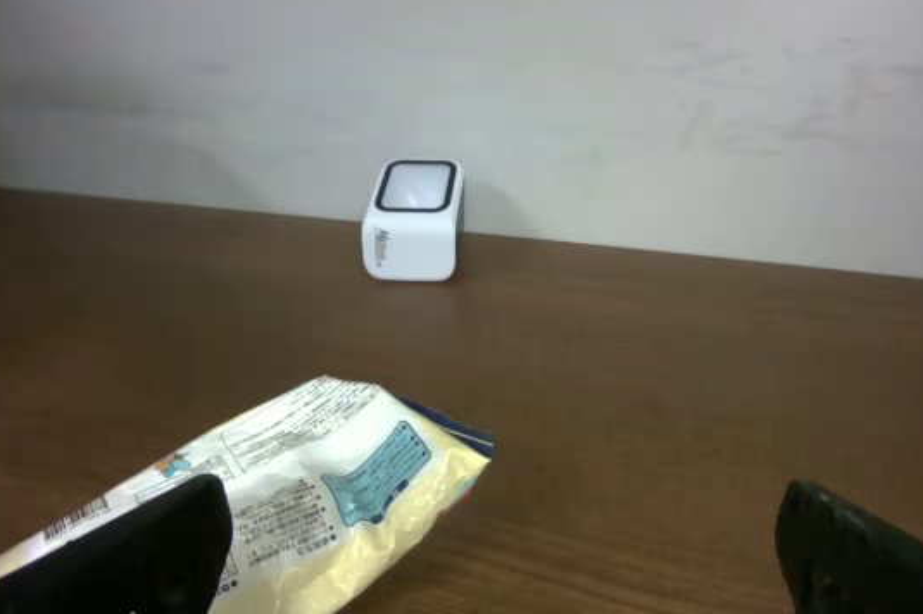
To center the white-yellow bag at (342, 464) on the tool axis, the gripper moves 3.3in left and 5.1in down.
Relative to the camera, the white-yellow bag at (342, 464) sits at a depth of 11.6in.
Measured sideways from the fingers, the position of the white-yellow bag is 3.3in left.
